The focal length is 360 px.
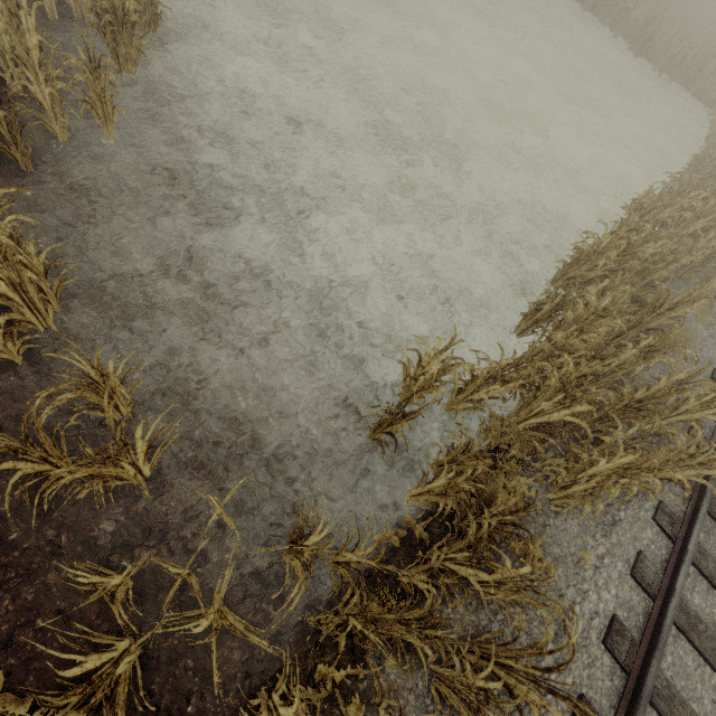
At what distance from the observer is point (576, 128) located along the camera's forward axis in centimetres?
1378

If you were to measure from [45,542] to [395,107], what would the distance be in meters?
11.3

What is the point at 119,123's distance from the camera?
6129mm

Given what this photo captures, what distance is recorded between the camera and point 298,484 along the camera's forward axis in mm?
4641

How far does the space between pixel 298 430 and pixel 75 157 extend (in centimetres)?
547

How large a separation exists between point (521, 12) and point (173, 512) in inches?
1012

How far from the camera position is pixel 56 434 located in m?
3.98

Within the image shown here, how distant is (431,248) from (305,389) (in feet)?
14.3

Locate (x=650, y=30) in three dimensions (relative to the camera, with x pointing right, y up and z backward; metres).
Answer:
(15.62, 17.47, -19.11)

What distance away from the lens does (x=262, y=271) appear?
5.90 metres

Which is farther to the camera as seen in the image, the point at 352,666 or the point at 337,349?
the point at 337,349

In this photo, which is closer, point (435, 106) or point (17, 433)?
point (17, 433)

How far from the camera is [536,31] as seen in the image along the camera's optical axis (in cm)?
1745

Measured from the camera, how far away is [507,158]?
10.7 meters

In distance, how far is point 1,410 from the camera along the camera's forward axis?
3910 millimetres

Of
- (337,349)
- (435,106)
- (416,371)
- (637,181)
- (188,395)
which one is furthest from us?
(637,181)

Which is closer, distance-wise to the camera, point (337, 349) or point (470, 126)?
point (337, 349)

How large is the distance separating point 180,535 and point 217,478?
0.68 metres

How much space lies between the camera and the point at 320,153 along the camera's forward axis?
7.71m

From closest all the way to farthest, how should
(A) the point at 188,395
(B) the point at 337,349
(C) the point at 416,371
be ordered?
(A) the point at 188,395
(C) the point at 416,371
(B) the point at 337,349

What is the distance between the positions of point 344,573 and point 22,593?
3.03 meters

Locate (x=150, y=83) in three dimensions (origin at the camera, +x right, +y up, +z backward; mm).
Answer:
(-3936, 5208, -6789)

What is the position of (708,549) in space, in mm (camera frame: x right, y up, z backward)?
(5346, -2925, -5457)
